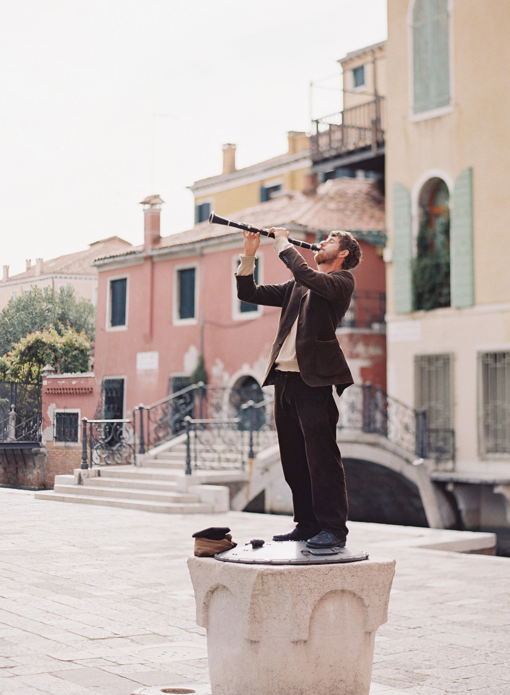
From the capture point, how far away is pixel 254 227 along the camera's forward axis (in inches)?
167

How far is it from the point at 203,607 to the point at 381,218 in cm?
1745

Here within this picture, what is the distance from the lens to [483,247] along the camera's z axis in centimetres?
1783

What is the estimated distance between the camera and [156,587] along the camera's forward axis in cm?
798

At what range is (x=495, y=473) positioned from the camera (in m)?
17.4

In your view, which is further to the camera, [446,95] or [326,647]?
[446,95]

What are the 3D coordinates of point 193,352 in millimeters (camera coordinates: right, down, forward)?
(-1366, 103, 22775)

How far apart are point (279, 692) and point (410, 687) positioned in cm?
119

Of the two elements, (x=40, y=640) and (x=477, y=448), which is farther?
(x=477, y=448)

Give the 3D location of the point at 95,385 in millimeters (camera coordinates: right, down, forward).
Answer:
(-2264, 542, 14588)

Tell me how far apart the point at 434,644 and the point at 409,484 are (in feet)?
42.2

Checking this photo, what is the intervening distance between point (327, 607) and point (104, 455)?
13.5m

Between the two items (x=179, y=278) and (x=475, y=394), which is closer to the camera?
(x=475, y=394)

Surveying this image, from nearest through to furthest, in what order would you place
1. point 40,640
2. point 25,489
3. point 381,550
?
point 40,640 < point 381,550 < point 25,489

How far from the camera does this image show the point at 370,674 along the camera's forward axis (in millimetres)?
4242

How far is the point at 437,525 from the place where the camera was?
1802 centimetres

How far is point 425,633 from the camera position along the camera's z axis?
634 centimetres

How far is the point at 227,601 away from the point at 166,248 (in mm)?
18696

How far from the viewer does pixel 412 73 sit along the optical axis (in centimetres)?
1934

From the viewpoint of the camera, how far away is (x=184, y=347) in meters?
22.9

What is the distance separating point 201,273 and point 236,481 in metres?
7.52

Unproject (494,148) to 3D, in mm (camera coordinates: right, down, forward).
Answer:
(4189, -3477, 17677)

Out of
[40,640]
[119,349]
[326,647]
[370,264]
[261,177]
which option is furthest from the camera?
[261,177]
